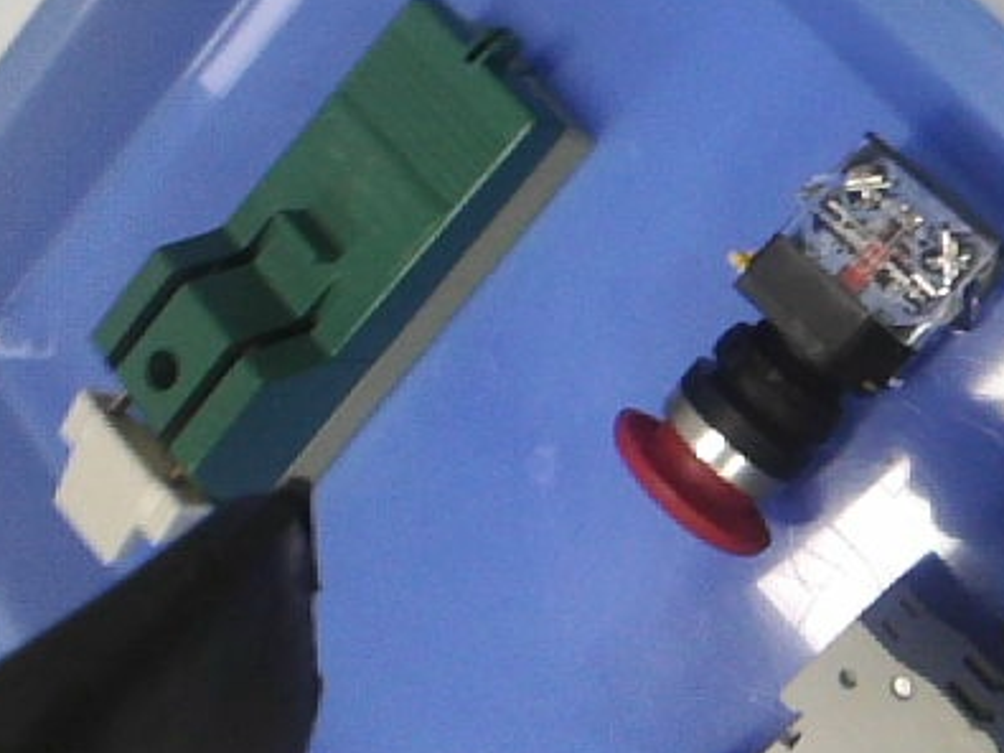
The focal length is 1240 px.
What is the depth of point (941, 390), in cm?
24.4
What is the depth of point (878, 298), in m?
0.218
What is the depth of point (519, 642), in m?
0.275
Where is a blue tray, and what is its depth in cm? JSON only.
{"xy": [540, 655], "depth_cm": 27.3}
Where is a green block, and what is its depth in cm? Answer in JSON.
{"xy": [263, 334], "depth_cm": 25.5}
